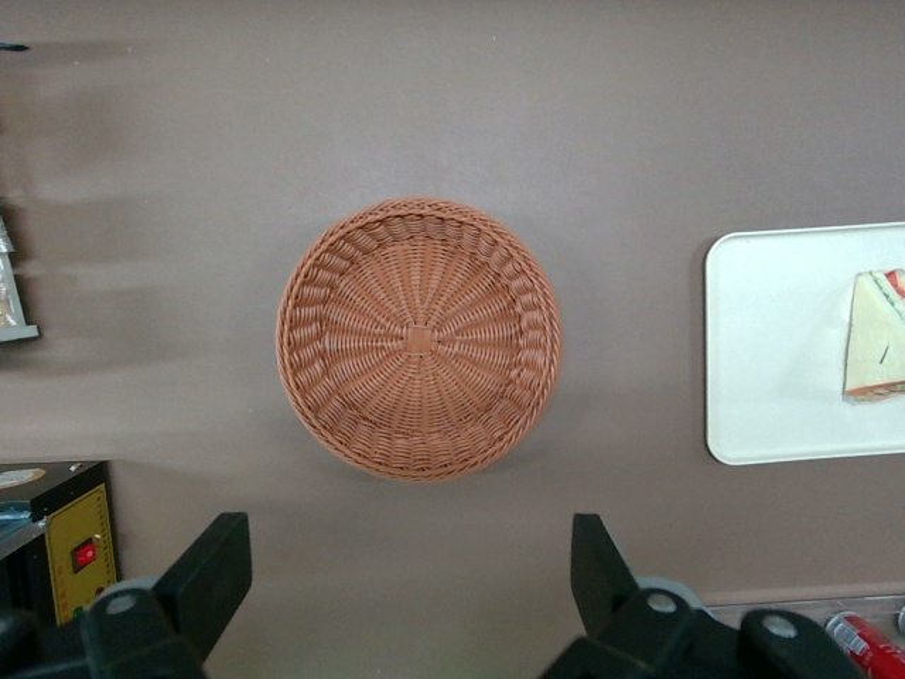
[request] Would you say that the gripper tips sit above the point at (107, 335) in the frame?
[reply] no
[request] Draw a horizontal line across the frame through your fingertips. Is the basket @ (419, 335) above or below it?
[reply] above
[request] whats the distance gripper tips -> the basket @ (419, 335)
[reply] 446 millimetres
